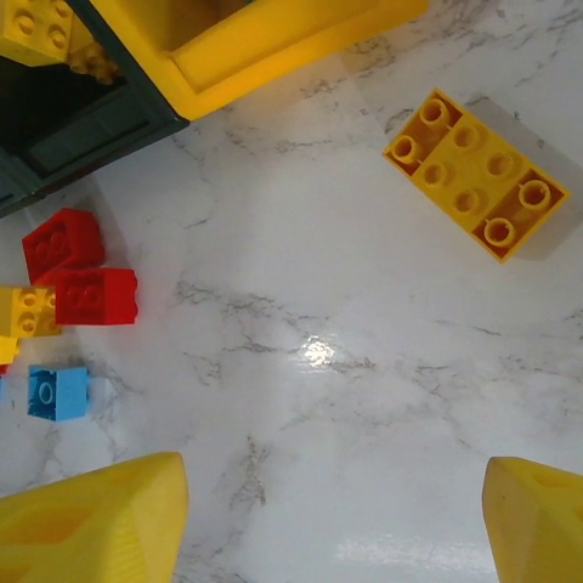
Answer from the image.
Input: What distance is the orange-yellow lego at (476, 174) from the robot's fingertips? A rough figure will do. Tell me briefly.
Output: The distance separating the orange-yellow lego at (476, 174) from the fingertips is 12 cm.
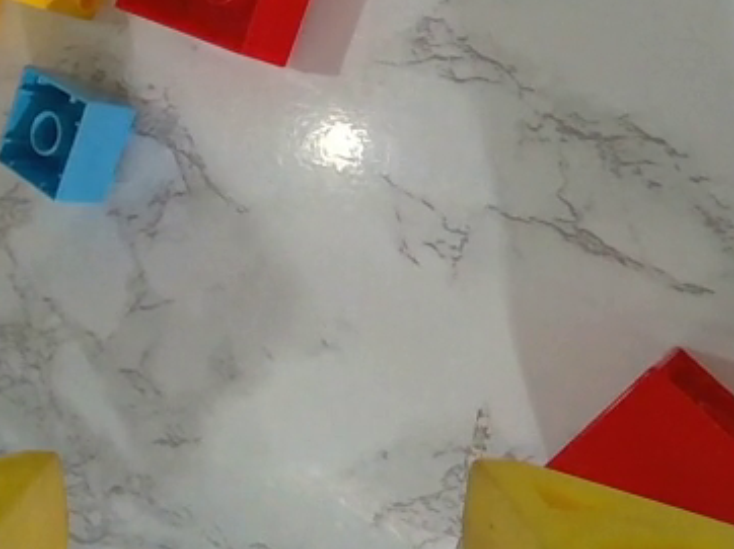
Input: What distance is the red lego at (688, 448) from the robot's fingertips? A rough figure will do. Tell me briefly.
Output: The distance separating the red lego at (688, 448) from the fingertips is 8 cm.
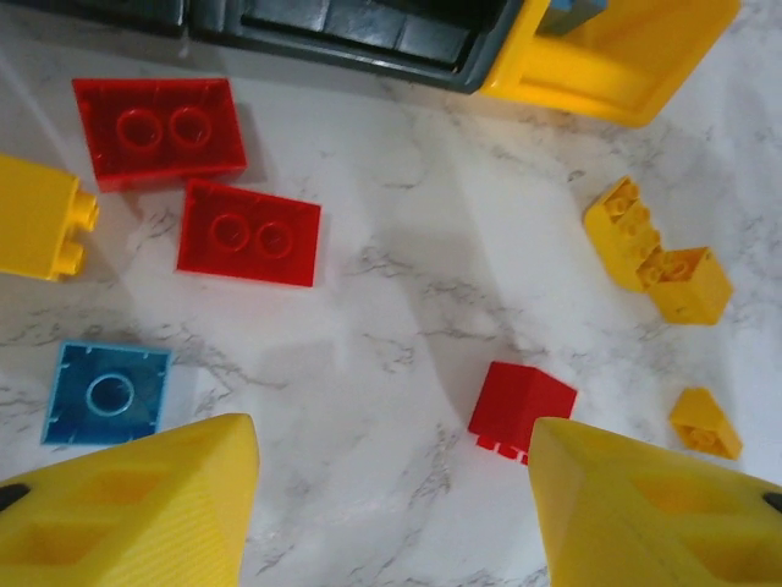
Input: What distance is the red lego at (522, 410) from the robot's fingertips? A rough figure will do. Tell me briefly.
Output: The distance separating the red lego at (522, 410) from the fingertips is 14 cm.
